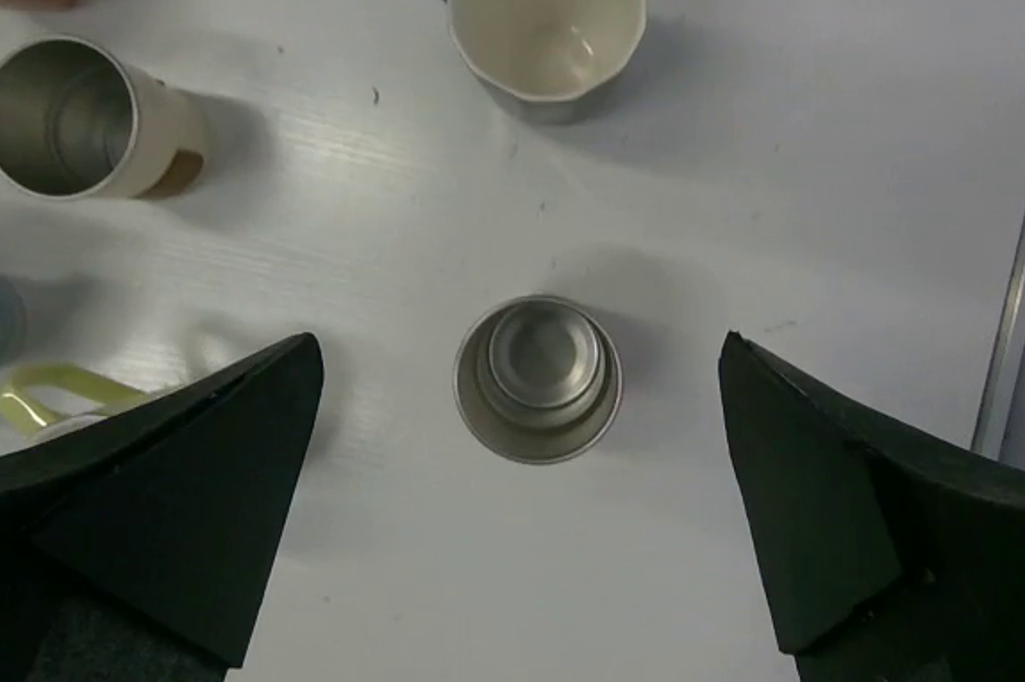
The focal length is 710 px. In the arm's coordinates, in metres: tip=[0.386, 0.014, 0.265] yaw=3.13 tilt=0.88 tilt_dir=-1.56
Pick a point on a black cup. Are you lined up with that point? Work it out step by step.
Black cup: pixel (547, 4)
Spot straight below the gripper: (553, 299)
Error right in the image ≈ -0.001 m
Error up in the image ≈ 0.146 m
Image right, in the arm's axes = (cos(yaw), sin(yaw)) = (cos(3.13), sin(3.13)) = (-1.000, 0.012)
Image up, in the arm's axes = (-sin(yaw), cos(yaw)) = (-0.012, -1.000)
Move = error right × image right + error up × image up = -0.001 × (-1.000, 0.012) + 0.146 × (-0.012, -1.000) = (-0.001, -0.146) m
New position = tip + move = (0.386, 0.014) + (-0.001, -0.146) = (0.385, -0.132) m
Length of the move = √((-0.001)² + (-0.146)²) = 0.146 m
Lined up (within 0.02 m)? 0.146 ≥ 0.02, so no
